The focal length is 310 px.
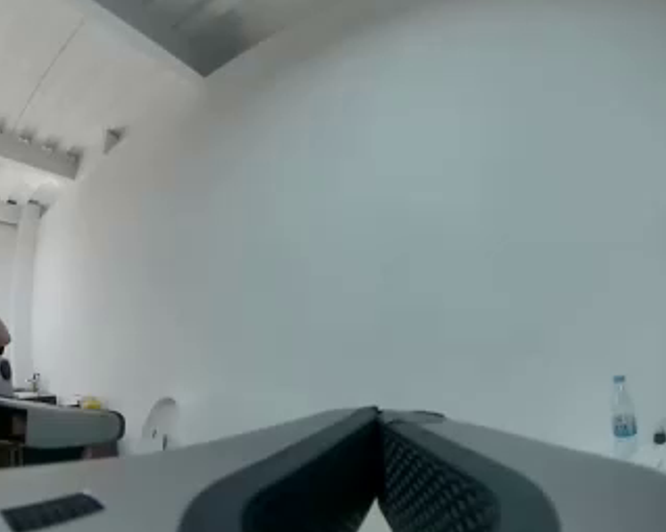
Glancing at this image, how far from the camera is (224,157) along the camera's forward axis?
56.94 inches

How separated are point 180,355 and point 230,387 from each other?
13.37 inches

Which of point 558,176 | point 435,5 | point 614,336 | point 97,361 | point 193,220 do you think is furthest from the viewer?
point 97,361

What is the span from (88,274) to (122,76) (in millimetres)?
1364

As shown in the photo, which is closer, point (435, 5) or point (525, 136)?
point (525, 136)

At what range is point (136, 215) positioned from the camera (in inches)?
68.98

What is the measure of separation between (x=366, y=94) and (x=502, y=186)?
25.30 inches

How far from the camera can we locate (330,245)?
3.587 ft

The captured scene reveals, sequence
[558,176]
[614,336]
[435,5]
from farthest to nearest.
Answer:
[435,5] → [558,176] → [614,336]

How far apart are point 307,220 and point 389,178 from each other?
13.16 inches

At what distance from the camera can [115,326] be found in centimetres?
168.9

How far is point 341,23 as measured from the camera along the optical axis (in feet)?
4.158

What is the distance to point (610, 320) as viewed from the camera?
2.161ft

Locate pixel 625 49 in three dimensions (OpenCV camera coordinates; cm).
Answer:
(100.4, -77.2, 68.2)

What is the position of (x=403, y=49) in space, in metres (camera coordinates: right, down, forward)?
(0.265, -0.875, 1.086)

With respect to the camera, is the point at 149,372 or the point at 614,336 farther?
the point at 149,372

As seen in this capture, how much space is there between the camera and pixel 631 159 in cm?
66.7

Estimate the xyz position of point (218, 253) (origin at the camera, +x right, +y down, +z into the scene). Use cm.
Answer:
(-49.9, -5.2, 135.2)

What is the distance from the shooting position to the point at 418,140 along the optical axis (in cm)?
99.9

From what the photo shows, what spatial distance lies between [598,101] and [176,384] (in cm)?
200.9

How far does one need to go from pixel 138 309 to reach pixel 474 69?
1917 millimetres

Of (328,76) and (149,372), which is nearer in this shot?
(328,76)

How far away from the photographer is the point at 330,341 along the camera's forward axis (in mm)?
1039
